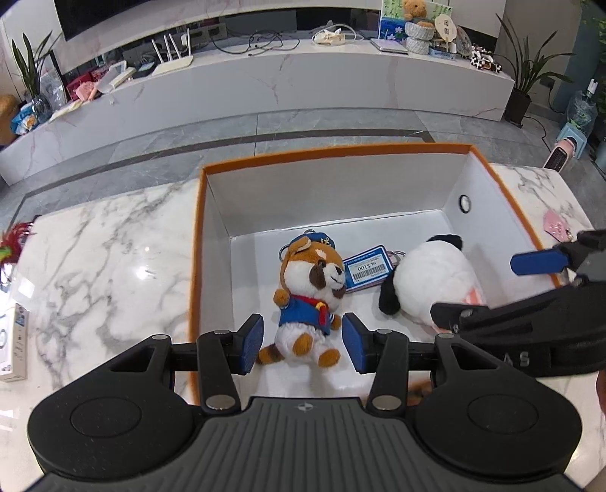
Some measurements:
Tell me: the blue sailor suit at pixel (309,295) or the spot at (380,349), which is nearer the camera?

The spot at (380,349) is nearer.

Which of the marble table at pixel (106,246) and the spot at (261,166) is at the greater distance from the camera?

The marble table at pixel (106,246), I'd say.

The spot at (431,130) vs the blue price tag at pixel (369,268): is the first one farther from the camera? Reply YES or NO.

YES

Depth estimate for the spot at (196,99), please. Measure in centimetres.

Close to 111.7 cm.

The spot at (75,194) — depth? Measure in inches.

Approximately 40.5 in.

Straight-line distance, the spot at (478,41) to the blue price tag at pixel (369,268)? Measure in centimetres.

Somewhere around 173.9 cm.

